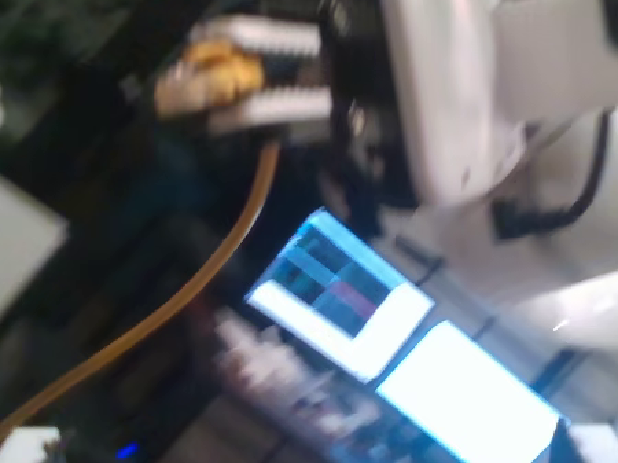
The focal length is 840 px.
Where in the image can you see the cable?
(201,279)

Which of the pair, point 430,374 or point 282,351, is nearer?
point 282,351

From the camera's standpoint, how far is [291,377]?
2382 mm

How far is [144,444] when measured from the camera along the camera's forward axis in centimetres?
216.4

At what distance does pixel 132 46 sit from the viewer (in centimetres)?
268.7

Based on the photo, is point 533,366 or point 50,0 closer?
point 50,0

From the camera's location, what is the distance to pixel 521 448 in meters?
3.057

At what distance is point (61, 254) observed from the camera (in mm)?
2615

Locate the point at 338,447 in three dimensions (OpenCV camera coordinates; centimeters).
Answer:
(8.8, 63.6, 248.3)

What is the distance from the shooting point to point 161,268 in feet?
8.626

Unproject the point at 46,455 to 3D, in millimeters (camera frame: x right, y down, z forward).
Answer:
(-37, 31, 120)

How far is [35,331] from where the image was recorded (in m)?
2.117

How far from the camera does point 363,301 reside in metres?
2.794

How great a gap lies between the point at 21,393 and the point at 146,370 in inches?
17.96

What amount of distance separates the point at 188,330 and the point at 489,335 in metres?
1.316

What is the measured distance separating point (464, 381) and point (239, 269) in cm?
88.4

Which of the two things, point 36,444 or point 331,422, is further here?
point 331,422

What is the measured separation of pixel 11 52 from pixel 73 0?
0.247m
